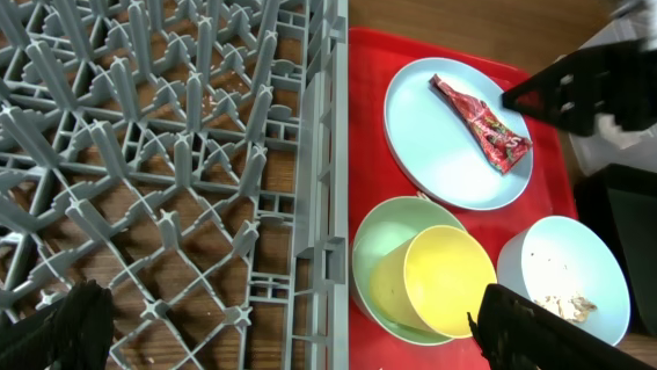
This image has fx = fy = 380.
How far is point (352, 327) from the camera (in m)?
0.319
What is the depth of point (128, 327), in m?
0.277
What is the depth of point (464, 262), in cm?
29.0
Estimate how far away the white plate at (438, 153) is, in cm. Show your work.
Real span ≈ 18.3 cm
Edges: (396, 74), (517, 195)
Apparent span = √((517 - 396)² + (195 - 74)²) = 171 px
Depth = focal length × real span / apparent span = 380 × 18.3 / 171 = 40.7 cm
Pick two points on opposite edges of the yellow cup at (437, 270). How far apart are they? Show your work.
Real span ≈ 8.0 cm
Edges: (410, 326), (457, 229)
Apparent span = √((457 - 410)² + (326 - 229)²) = 108 px
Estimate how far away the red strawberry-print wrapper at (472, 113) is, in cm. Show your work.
Real span ≈ 13.4 cm
Edges: (434, 75), (518, 160)
Apparent span = √((518 - 434)² + (160 - 75)²) = 120 px
Depth = focal length × real span / apparent span = 380 × 13.4 / 120 = 42.4 cm
